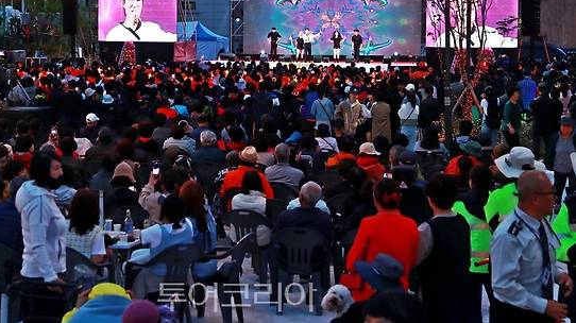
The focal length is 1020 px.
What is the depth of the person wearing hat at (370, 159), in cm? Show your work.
Endpoints: (363, 142), (377, 180)
Physical size ~ 37.0 cm
Size in pixels = sqrt((377 - 363)**2 + (180 - 142)**2) = 40 px
Distance from the camera = focal length * physical size / size in pixels = 1020 * 37.0 / 40 = 943.5 cm
